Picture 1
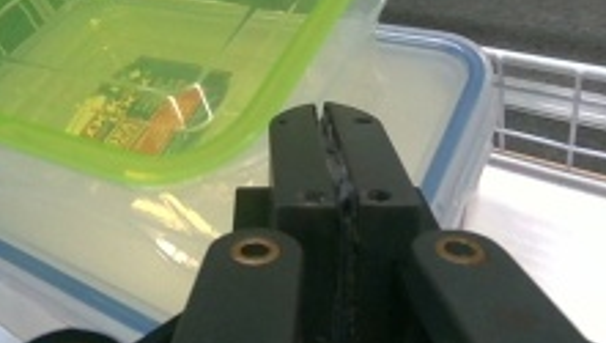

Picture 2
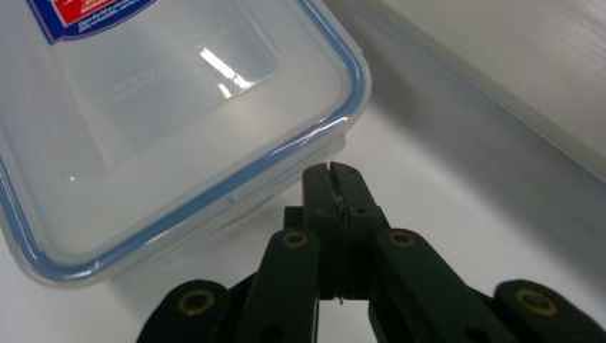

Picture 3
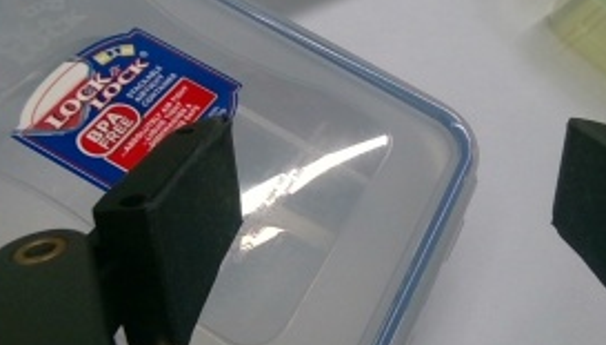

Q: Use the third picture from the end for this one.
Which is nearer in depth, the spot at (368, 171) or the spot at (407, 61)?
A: spot at (368, 171)
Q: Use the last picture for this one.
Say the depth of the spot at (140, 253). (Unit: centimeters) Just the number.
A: 7.9
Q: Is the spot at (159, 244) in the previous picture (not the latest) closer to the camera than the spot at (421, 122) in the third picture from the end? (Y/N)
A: Y
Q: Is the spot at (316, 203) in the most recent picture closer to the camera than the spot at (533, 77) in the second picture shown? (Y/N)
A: N
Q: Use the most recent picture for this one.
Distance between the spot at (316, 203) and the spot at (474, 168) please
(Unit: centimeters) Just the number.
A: 8.2
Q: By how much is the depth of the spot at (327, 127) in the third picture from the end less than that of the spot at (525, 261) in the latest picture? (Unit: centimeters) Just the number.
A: 9.4
